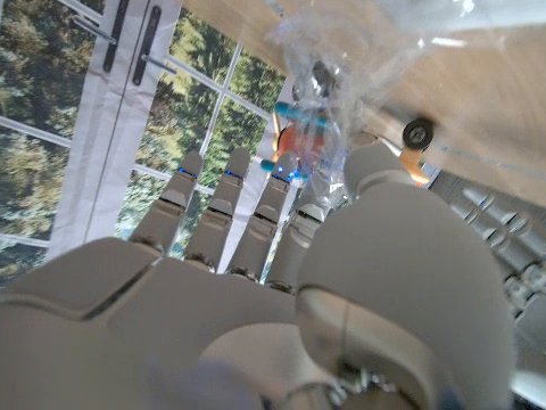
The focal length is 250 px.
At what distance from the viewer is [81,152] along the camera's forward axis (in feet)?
1.546

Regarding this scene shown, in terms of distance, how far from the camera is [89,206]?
1.668ft

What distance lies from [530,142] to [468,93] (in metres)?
0.098

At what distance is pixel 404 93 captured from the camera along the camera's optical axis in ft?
1.024

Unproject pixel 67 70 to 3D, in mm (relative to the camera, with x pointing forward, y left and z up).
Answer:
(424, 336, 203)

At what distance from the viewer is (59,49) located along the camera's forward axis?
16.34 inches

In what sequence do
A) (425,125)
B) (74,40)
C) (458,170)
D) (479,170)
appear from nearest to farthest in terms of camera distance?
1. (425,125)
2. (74,40)
3. (479,170)
4. (458,170)

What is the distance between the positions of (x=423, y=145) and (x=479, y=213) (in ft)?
0.402

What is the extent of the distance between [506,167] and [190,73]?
552mm

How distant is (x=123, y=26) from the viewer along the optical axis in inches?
17.04

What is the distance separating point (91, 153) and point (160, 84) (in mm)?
174

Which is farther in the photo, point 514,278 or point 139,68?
point 139,68

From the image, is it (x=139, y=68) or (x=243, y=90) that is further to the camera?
(x=243, y=90)

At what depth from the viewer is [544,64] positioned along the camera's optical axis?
15.7 centimetres

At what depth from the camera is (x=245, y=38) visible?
44.2 cm

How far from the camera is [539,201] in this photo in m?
0.449

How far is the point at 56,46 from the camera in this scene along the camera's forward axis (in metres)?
0.412

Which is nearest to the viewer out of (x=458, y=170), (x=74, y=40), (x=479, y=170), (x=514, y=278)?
(x=514, y=278)

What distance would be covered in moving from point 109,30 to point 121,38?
1.8cm

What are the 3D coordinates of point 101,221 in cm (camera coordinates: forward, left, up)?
(52.7, 35.5, -3.2)

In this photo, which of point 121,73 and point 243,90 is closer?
point 121,73

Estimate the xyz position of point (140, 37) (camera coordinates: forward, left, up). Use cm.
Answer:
(44.8, 22.8, 26.7)

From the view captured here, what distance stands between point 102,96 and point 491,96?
1.794ft
